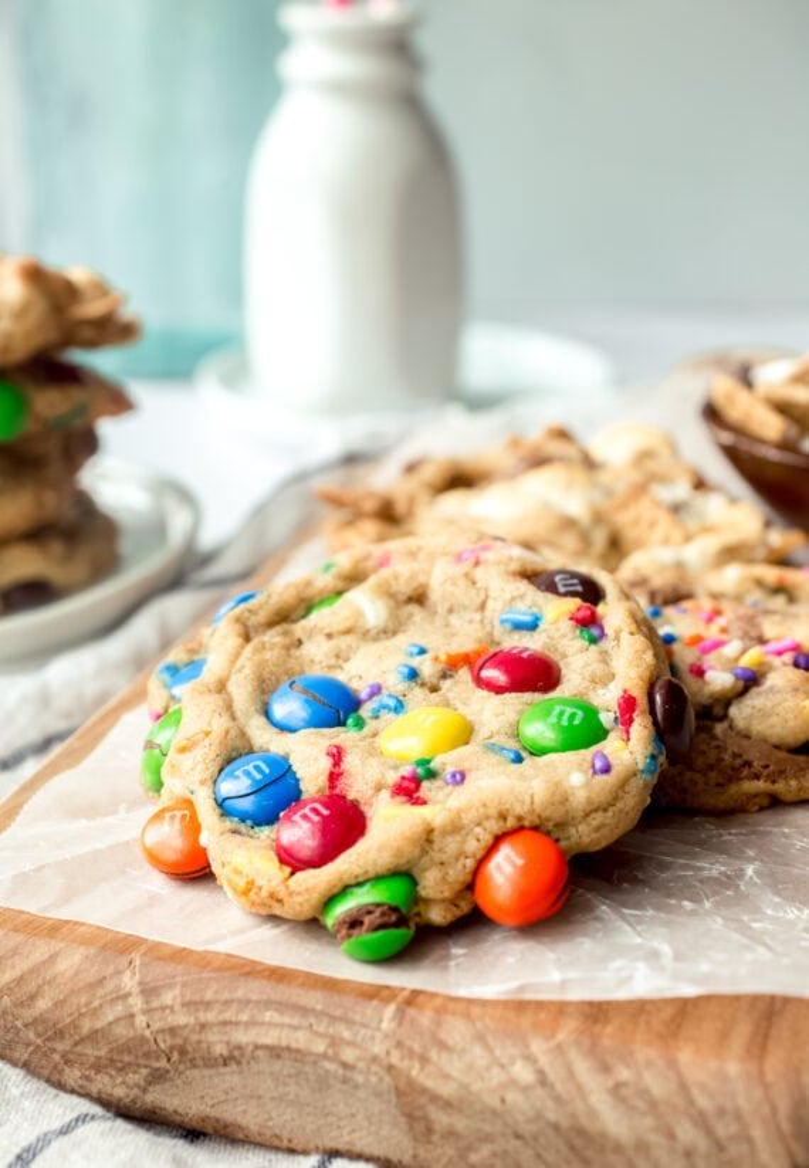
the cookie at (416, 737) distance from viewpoint:
12 inches
the pink m&m candy at (317, 830) depth value:
12 inches
estimated width of the cookie at (416, 737):
3 inches
measured depth of the m&m candy at (372, 917):
11 inches
